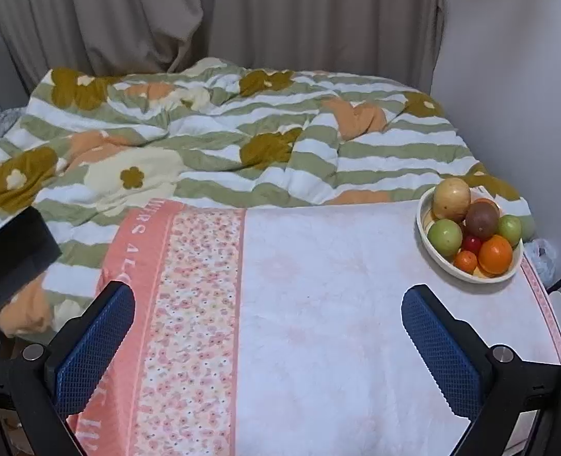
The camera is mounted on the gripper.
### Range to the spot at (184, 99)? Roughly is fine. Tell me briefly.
Close to 41 in.

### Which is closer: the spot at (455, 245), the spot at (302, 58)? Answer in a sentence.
That would be the spot at (455, 245).

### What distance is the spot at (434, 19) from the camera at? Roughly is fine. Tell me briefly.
43 in from the camera.

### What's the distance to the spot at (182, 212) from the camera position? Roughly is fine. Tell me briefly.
Around 19 in.

